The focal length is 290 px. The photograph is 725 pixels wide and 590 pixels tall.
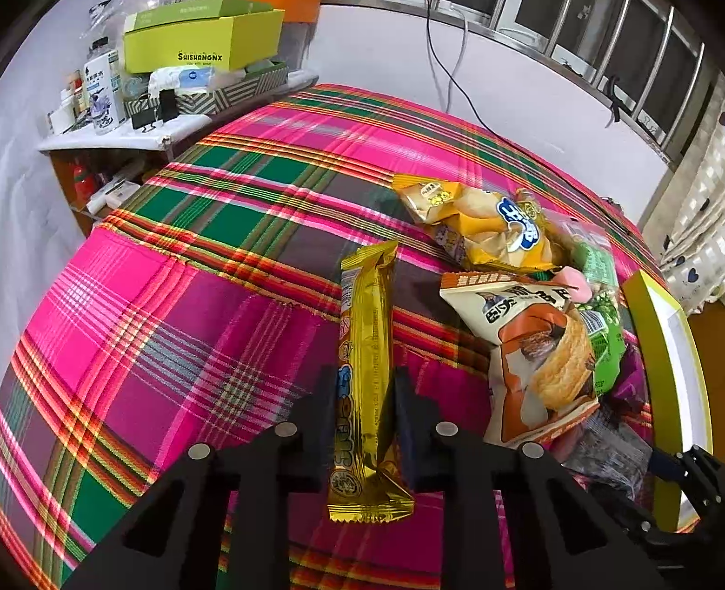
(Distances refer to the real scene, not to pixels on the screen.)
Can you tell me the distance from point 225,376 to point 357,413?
6.5 cm

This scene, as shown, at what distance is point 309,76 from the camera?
53.1 cm

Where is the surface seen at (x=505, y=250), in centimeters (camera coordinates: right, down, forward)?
(7.9, -2.5, 14.3)

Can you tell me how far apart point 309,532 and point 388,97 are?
22.55 inches

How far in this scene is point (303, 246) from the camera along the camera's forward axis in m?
0.172

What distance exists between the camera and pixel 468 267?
0.145 m

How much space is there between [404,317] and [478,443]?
9.1 cm

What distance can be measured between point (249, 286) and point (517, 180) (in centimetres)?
34.1

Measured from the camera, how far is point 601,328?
126 millimetres

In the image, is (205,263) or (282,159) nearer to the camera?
(205,263)

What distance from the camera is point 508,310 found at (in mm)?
112

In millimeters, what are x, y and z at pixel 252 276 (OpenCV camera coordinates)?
(-61, -10, 152)

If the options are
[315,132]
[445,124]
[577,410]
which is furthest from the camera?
[445,124]

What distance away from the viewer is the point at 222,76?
0.278m

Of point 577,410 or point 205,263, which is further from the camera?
point 205,263

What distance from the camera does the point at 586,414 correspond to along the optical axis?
0.372 feet

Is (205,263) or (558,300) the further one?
(205,263)

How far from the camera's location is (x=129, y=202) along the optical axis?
0.567 ft

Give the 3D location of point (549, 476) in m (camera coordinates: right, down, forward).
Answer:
(0.049, 0.047, 0.051)

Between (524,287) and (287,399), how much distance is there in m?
0.121

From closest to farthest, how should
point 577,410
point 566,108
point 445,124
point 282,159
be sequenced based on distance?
1. point 577,410
2. point 282,159
3. point 445,124
4. point 566,108

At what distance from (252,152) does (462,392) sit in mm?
260

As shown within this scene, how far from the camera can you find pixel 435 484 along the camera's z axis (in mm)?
63
